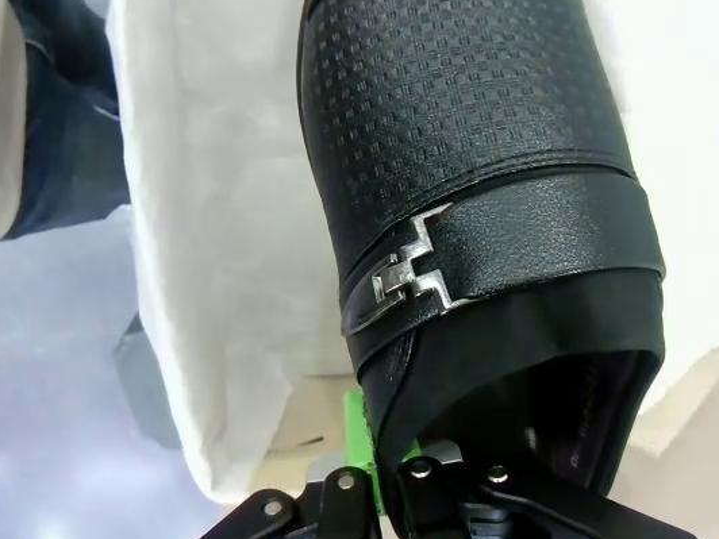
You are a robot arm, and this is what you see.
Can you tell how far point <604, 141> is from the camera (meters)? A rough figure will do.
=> around 0.10 meters
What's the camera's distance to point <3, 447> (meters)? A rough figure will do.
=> around 1.35 meters
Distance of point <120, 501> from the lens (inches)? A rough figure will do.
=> around 56 inches
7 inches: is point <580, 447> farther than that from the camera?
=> nope
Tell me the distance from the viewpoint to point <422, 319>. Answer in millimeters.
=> around 103 millimeters
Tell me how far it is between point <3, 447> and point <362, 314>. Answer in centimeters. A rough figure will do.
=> around 189 centimeters
